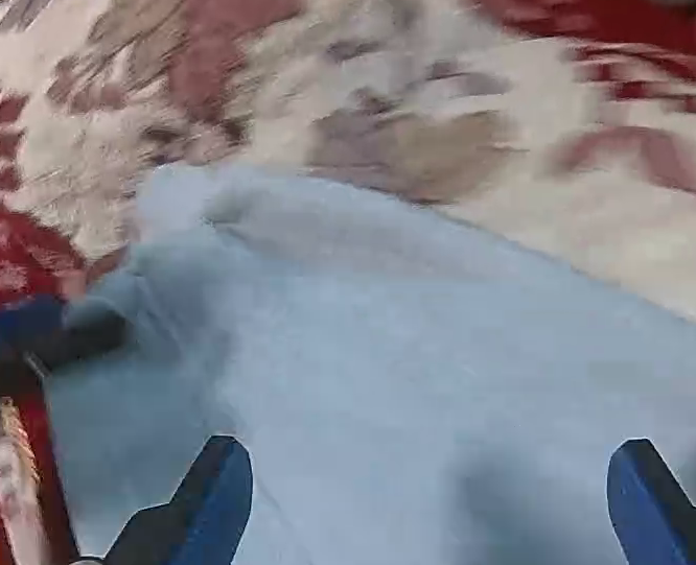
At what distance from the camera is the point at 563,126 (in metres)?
0.288

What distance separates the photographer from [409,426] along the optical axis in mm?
189

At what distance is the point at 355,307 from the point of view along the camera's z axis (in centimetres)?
22.4

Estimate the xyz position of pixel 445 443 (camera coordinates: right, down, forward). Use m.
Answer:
(0.028, 0.047, 0.181)

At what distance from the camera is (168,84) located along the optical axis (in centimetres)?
37.1

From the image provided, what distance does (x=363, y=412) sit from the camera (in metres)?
0.198

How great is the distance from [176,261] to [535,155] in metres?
0.168

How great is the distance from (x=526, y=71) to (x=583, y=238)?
153mm

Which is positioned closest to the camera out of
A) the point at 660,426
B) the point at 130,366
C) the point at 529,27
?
the point at 660,426

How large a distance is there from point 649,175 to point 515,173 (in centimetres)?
6.0

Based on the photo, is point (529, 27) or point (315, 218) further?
point (529, 27)

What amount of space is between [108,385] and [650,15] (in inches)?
13.53

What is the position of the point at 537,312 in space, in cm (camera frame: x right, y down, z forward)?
(5.7, 0.9, 18.9)

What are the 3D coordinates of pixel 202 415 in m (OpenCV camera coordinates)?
(-0.053, 0.047, 0.222)

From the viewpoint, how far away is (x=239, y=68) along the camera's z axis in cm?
37.4

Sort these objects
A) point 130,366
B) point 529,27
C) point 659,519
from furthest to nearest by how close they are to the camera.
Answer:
point 529,27 > point 130,366 > point 659,519

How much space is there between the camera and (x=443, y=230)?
0.222m

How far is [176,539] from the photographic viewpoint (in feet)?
0.286

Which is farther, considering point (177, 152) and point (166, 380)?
point (177, 152)

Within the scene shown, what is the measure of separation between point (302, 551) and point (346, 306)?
8.7 centimetres

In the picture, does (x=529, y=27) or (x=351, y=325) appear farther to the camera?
(x=529, y=27)

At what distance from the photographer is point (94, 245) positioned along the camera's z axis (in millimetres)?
361

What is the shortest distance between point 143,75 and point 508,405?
0.307 m
